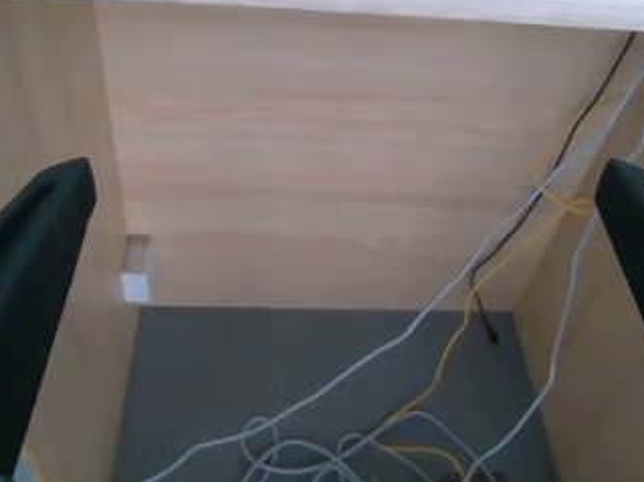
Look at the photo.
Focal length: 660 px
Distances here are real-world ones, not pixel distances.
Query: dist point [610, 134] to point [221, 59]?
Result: Approximately 58 centimetres.
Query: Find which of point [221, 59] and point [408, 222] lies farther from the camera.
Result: Point [408, 222].
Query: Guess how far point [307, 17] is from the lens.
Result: Approximately 85 centimetres.
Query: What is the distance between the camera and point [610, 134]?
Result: Approximately 101 centimetres.
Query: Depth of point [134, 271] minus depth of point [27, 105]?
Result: Approximately 50 centimetres.
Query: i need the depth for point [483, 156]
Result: Approximately 105 centimetres.
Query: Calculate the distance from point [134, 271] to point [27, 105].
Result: Approximately 52 centimetres.
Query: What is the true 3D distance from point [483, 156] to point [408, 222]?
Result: Approximately 18 centimetres.
